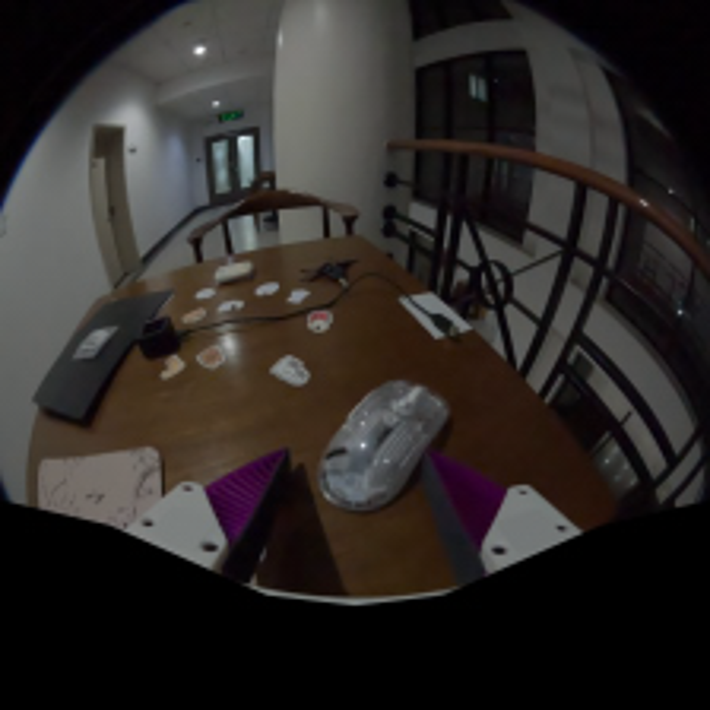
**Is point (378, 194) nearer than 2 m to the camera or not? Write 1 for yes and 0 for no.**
1

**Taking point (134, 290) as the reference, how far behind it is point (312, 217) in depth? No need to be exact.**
1.0 m

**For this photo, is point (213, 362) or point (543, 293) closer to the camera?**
point (213, 362)

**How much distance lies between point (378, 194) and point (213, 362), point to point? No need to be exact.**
1.4 m

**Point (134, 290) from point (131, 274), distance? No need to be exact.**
3.5 m

